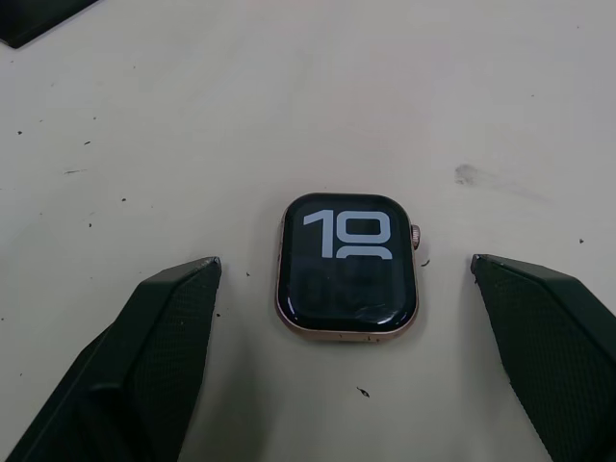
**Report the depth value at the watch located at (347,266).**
Close to 95 millimetres.

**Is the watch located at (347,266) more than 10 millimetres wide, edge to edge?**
Yep.

